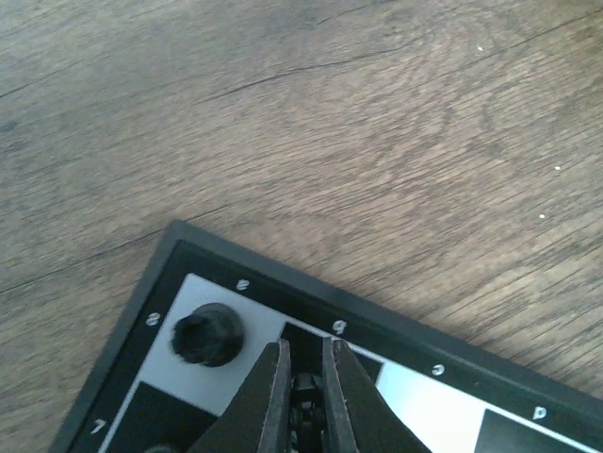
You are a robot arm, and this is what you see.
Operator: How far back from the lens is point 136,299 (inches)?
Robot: approx. 4.4 in
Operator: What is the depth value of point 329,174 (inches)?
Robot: approx. 5.5 in
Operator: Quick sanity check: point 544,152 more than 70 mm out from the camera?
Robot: yes
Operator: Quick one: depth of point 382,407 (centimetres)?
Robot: approx. 6.1 cm
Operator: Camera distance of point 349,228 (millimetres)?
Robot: approx. 135 mm
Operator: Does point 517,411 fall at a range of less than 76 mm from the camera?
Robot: no
